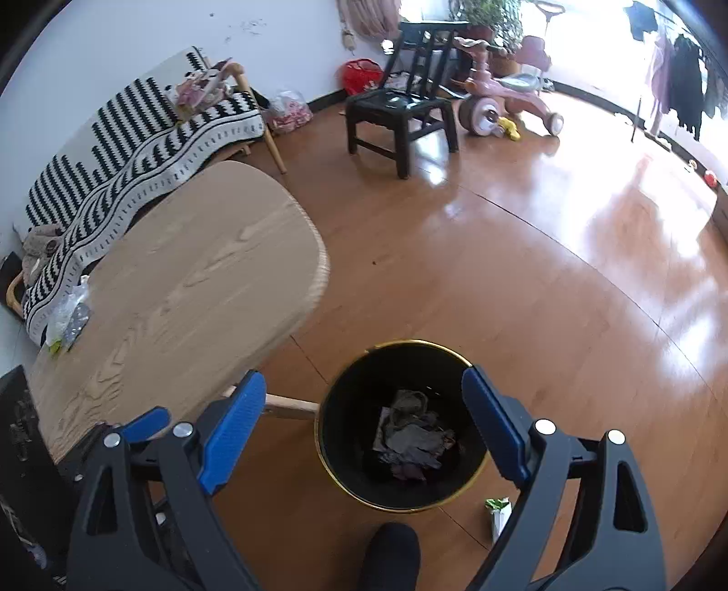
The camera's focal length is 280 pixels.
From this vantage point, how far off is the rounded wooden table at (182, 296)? It's roughly 29.1 cm from the lens.
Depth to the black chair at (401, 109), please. 89.9 cm from the camera.
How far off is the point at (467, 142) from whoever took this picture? Its depth is about 118.0 cm.
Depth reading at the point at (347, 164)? Depth: 121.8 cm.
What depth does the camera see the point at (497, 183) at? It's roughly 97.2 cm from the lens.
